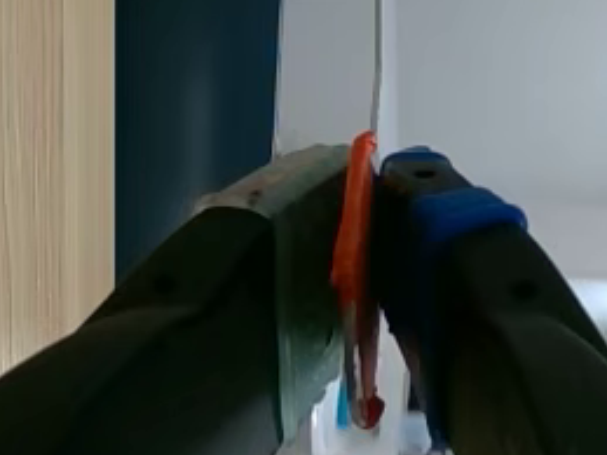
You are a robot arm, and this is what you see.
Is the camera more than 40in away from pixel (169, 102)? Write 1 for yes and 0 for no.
0

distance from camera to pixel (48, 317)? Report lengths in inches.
19.1

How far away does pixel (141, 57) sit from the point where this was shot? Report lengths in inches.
22.5

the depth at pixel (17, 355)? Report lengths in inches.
18.0

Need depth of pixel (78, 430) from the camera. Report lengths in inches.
2.9

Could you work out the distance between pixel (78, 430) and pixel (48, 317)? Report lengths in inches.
16.8

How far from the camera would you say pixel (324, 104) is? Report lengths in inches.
94.1

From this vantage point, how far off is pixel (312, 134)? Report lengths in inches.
102.4

